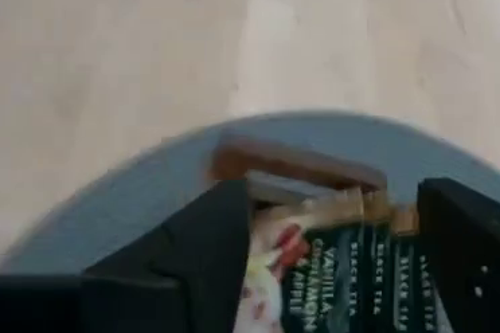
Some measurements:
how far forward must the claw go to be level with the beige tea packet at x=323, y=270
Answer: About 1.0 inches.
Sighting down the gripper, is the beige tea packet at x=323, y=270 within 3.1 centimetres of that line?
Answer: No.
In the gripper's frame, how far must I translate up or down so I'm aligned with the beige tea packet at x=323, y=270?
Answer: 1.9 inches down.
